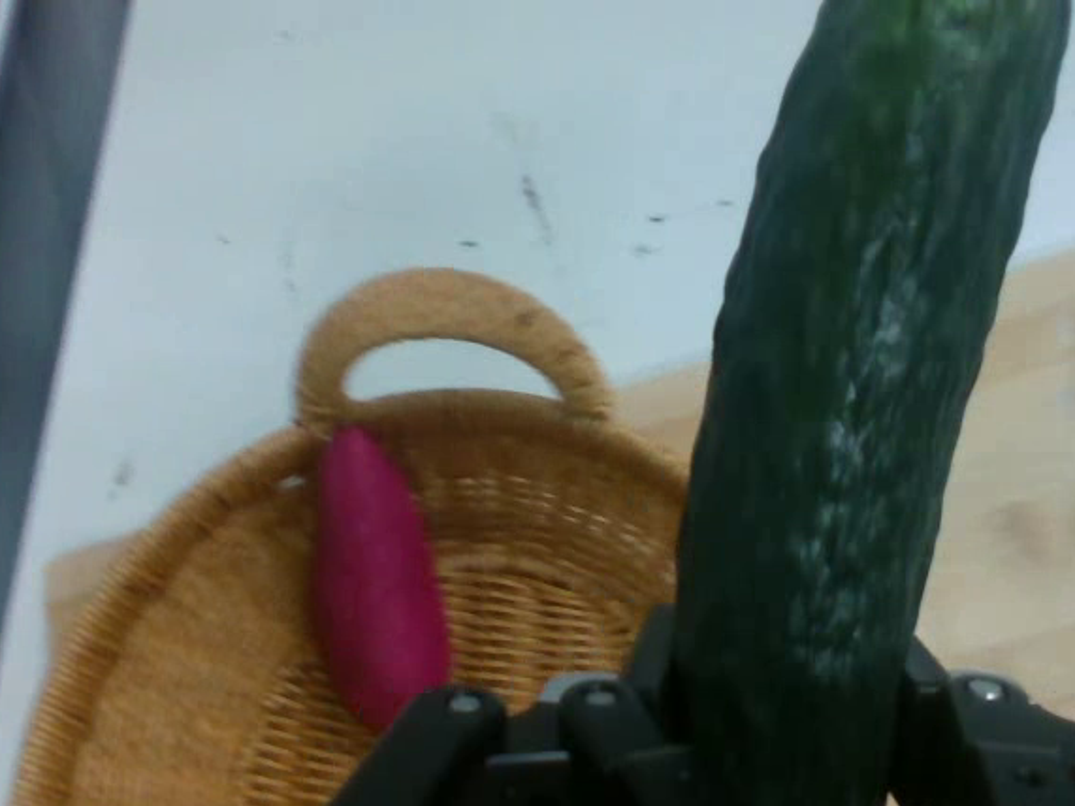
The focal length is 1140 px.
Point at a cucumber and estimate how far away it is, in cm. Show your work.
Location: (882, 230)
Opposite edges: (713, 365), (958, 424)
Span in pixels = sqrt((958 - 713)^2 + (424 - 365)^2) = 252 px
Real span ≈ 3.0 cm
Depth = focal length * real span / span in pixels = 1140 * 3.0 / 252 = 13.6 cm
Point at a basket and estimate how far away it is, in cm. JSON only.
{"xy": [191, 742], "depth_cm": 42.2}
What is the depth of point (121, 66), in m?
0.567
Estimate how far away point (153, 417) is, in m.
0.498
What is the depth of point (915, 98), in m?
0.126
